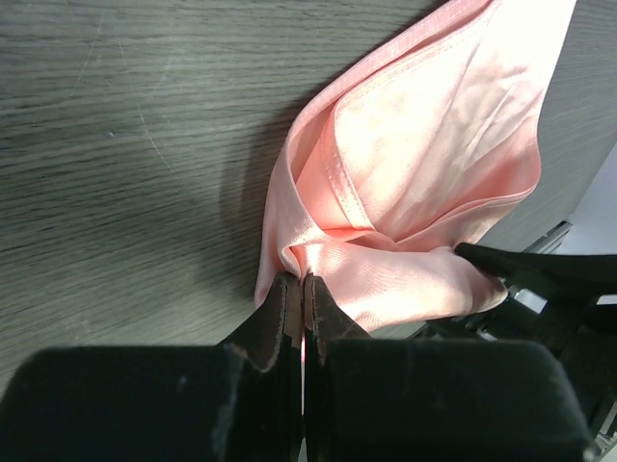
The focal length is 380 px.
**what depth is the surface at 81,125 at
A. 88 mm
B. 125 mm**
A

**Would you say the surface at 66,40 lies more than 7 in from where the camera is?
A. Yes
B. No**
B

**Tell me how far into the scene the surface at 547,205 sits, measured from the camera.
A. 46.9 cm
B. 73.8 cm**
A

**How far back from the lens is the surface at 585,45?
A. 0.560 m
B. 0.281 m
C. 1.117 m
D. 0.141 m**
B

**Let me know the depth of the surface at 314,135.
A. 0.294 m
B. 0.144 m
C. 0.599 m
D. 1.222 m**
B

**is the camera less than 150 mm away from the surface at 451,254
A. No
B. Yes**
A

